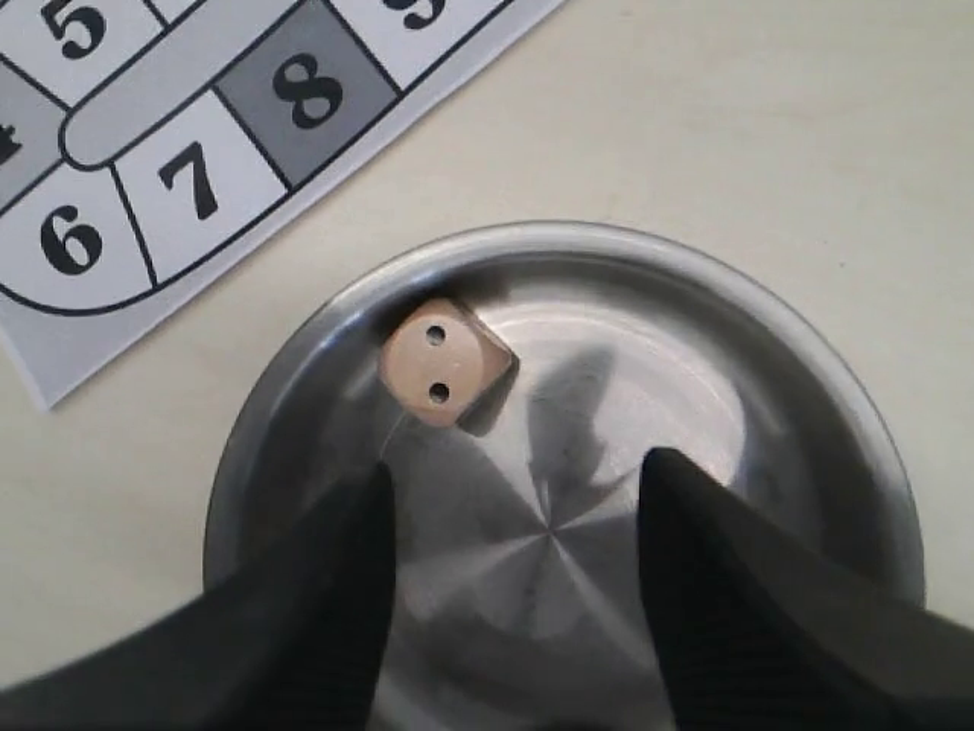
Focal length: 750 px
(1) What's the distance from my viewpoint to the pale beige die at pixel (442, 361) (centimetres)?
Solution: 20.3 cm
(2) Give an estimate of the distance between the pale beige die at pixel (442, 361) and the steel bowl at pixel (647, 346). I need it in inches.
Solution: 2.5 in
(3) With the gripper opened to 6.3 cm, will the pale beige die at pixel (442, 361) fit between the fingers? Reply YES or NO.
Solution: YES
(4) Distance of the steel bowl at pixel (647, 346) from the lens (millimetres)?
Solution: 223 mm
